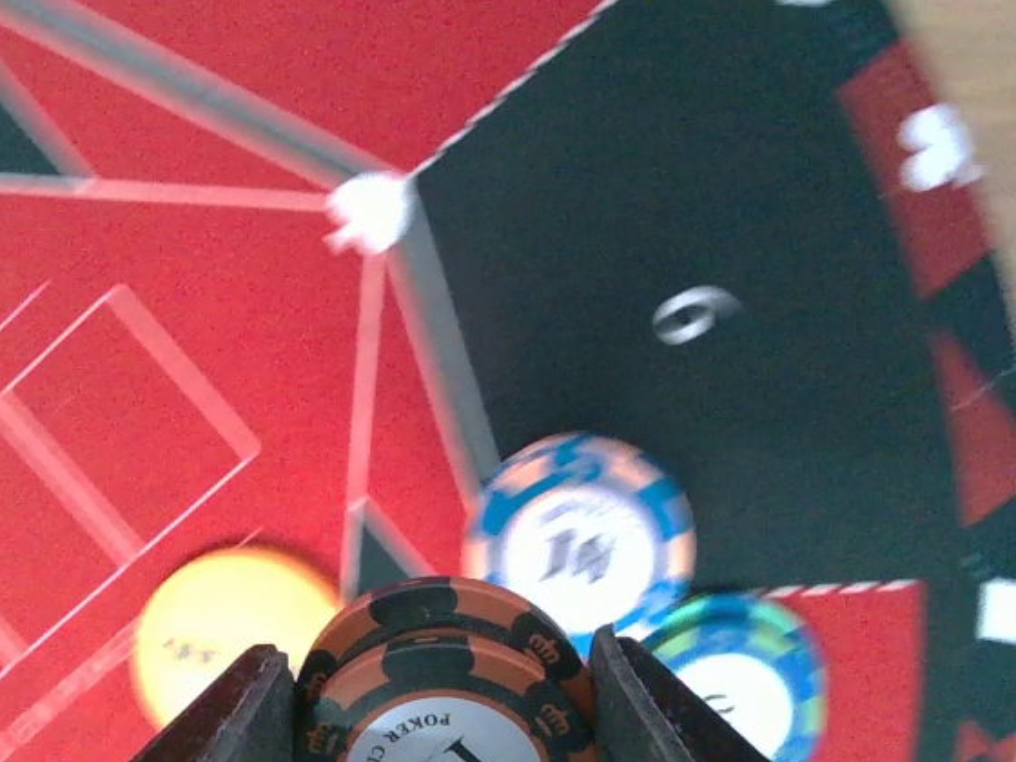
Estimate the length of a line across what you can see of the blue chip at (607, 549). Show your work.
Real span: about 4.1 cm
Edge pixels: (496, 474), (679, 598)
Span in pixels = sqrt((679 - 496)^2 + (598 - 474)^2) = 221 px
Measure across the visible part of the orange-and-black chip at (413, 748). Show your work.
Real span: about 3.7 cm
Edge pixels: (294, 748), (594, 748)
Span in pixels = 594 - 294 = 300 px
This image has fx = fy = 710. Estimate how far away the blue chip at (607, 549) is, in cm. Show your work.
Distance = focal length * real span / span in pixels = 710 * 4.1 / 221 = 13.2 cm
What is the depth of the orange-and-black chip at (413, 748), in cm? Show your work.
Distance = focal length * real span / span in pixels = 710 * 3.7 / 300 = 8.8 cm
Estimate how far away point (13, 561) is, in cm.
15.6
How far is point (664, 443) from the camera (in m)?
0.144
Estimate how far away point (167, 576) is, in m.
0.154
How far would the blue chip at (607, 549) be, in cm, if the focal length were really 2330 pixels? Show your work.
Distance = focal length * real span / span in pixels = 2330 * 4.1 / 221 = 43.2 cm
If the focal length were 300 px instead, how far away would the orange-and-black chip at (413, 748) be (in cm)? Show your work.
Distance = focal length * real span / span in pixels = 300 * 3.7 / 300 = 3.7 cm
